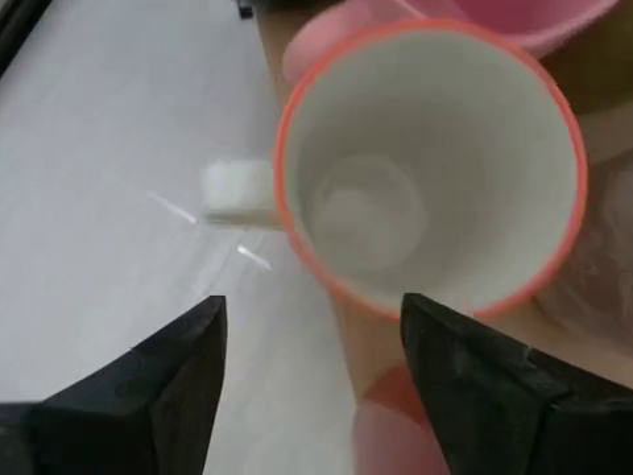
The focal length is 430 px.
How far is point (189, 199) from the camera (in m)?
0.375
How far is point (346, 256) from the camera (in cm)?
20.9
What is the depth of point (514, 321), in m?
0.219
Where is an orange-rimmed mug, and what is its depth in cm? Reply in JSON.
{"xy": [414, 124], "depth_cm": 14.8}
